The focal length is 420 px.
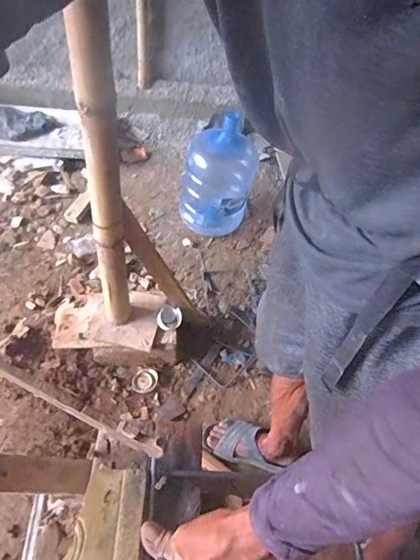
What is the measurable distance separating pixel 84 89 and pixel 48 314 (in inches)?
35.93

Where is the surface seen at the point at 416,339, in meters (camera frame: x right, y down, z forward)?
(0.248, 0.071, 0.508)

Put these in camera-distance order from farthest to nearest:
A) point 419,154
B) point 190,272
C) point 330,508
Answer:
point 190,272 > point 330,508 > point 419,154

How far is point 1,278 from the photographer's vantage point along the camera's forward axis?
1.520m

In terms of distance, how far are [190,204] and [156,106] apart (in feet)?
2.659

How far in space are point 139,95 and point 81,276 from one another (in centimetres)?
120.8

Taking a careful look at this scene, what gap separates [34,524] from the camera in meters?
0.817

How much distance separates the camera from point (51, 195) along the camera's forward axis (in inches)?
73.62

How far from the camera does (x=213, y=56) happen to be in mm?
2235

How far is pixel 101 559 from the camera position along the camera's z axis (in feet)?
1.306

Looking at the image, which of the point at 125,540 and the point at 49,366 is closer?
the point at 125,540

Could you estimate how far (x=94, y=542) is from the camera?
1.321 ft

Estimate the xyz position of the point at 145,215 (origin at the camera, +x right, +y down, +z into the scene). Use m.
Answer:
(-0.289, -0.290, 1.882)

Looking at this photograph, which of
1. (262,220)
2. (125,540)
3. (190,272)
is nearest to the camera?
(125,540)

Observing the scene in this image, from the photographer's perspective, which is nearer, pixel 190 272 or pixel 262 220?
pixel 190 272

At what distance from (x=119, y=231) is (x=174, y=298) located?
381mm

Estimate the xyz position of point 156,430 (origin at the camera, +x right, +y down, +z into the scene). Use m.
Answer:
(-0.157, 0.441, 1.269)

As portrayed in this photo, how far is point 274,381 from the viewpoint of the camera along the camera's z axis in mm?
1005

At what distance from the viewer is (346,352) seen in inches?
21.64

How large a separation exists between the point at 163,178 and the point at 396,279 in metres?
1.771

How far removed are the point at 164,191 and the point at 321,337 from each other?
155.8cm

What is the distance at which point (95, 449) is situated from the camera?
18.33 inches
